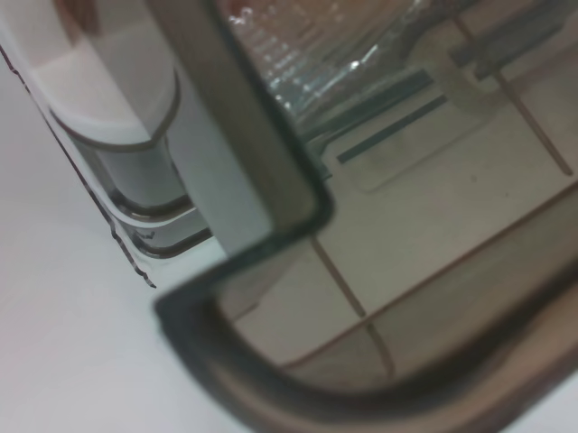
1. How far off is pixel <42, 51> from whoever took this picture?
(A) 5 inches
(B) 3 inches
A
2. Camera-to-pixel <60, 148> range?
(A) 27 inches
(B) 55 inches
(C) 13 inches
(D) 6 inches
C
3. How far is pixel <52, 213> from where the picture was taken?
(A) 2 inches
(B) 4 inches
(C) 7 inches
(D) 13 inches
D
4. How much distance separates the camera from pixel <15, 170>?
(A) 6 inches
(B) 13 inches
B
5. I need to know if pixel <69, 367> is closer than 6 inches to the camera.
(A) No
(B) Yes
A
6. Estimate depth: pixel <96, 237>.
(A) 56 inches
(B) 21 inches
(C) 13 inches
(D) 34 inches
C
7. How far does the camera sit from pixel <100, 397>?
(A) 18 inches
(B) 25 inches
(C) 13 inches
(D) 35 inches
C
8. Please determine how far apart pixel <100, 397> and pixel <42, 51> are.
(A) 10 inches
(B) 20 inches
A
